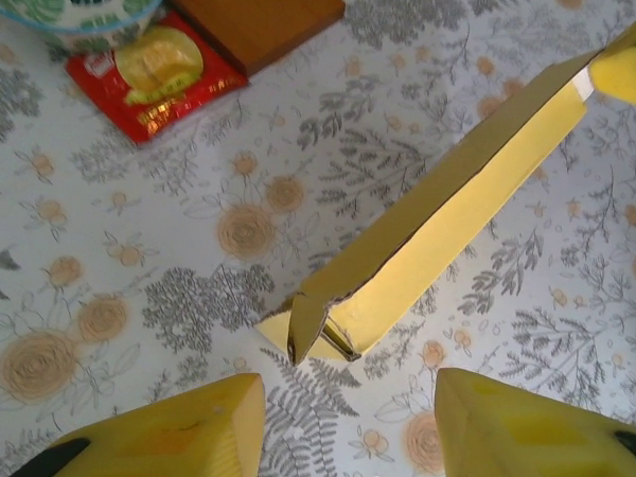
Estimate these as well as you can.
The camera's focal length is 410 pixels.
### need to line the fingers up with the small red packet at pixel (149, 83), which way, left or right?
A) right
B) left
B)

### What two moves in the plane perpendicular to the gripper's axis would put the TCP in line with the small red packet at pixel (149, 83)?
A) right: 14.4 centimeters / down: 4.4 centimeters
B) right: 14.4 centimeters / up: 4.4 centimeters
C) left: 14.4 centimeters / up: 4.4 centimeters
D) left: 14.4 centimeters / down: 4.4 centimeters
C)

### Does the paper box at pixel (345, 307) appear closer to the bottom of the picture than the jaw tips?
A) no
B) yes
A)

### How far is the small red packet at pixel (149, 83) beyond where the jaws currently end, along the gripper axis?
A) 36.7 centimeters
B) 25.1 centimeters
B)

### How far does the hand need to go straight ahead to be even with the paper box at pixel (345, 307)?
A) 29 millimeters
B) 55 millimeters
B)

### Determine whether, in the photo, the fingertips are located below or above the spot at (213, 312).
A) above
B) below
B)

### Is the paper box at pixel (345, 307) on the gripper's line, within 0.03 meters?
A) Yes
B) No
A)

